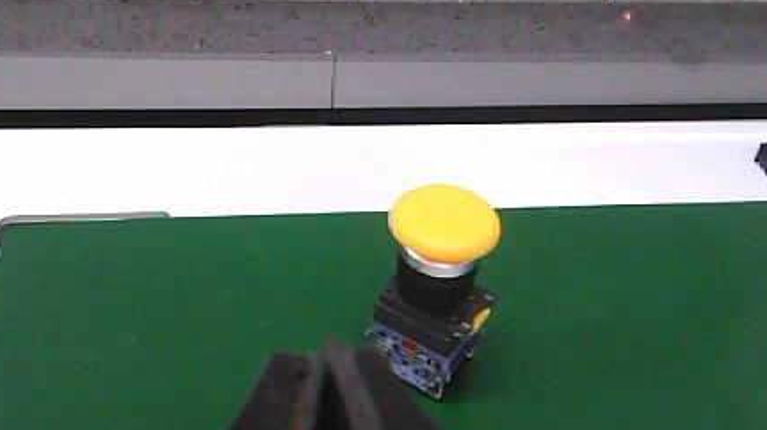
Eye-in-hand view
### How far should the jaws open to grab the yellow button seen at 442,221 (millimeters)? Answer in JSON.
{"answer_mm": 38}

